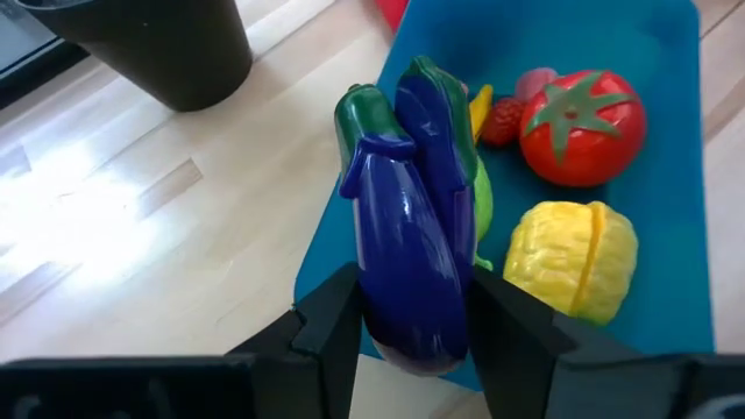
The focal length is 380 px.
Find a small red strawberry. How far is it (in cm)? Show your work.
Location: (501, 132)
Endpoints: (497, 145), (507, 98)
Size in the image = sqrt((507 - 497)^2 + (145 - 98)^2) = 48 px
Real size: about 2.6 cm
Depth = focal length * real size / size in the image = 380 * 2.6 / 48 = 20.6 cm
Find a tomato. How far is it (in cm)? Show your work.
Location: (583, 123)
Endpoints: (582, 71), (582, 185)
Size in the image = 185 - 71 = 114 px
Real size: about 5.3 cm
Depth = focal length * real size / size in the image = 380 * 5.3 / 114 = 17.7 cm
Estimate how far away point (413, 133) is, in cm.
8.9
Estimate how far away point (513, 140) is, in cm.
20.4
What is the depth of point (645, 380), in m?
0.041
